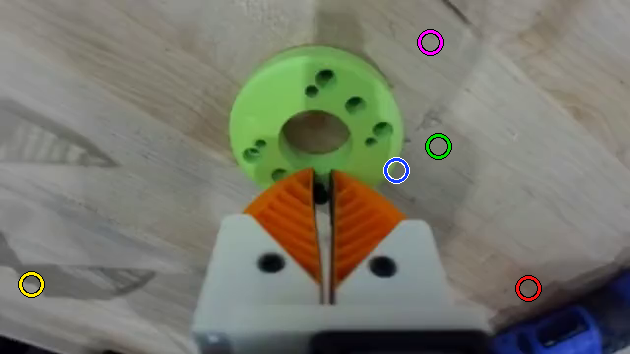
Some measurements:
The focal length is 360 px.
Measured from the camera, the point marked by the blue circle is 22.4 centimeters away.
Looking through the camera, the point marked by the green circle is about 21.5 centimeters away.
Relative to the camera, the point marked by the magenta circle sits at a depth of 18.1 centimeters.
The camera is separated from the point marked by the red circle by 28.7 centimeters.
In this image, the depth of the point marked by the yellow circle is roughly 30.0 centimeters.
